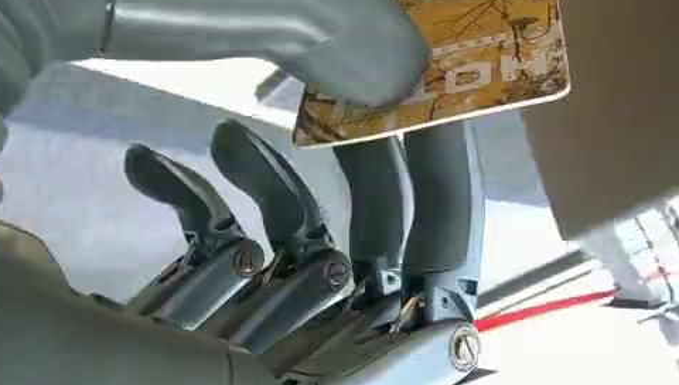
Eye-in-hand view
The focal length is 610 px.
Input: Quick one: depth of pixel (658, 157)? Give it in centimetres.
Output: 22.6 cm from the camera.
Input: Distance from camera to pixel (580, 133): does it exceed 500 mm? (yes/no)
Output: no
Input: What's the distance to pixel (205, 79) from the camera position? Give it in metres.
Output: I'd say 0.492 m.
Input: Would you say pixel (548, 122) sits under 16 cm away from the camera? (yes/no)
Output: no
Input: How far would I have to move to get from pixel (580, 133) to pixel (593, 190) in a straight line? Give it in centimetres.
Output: About 2.7 cm, straight-line.
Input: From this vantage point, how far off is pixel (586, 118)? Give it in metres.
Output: About 0.254 m from the camera.
